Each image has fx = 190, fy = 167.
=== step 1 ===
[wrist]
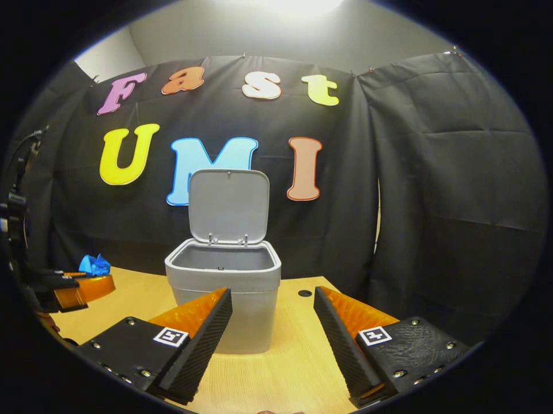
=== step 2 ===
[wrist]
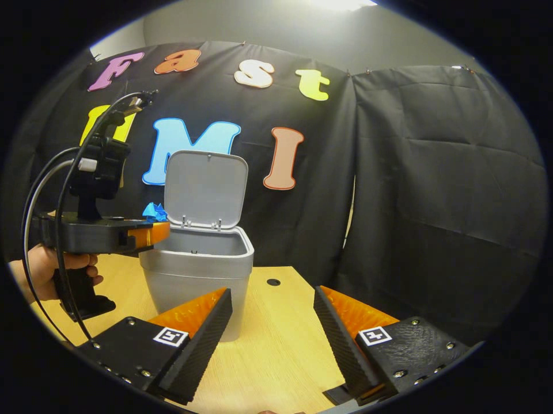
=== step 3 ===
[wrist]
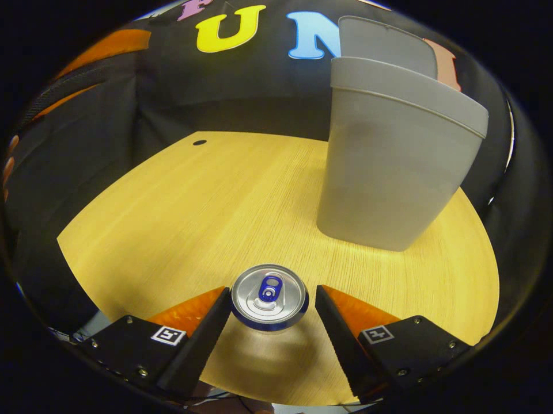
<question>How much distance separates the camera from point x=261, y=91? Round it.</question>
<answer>53 cm</answer>
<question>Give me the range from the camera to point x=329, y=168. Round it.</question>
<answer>22 cm</answer>
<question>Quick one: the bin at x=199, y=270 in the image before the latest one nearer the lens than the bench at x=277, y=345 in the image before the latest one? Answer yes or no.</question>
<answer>Yes</answer>
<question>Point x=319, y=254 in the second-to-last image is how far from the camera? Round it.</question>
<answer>88 cm</answer>
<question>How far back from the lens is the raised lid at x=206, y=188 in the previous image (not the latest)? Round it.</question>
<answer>41 cm</answer>
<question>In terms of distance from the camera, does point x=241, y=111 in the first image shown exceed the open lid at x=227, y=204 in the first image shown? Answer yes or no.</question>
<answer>Yes</answer>
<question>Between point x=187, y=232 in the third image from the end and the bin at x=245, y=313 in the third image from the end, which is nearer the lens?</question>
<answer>The bin at x=245, y=313 in the third image from the end</answer>
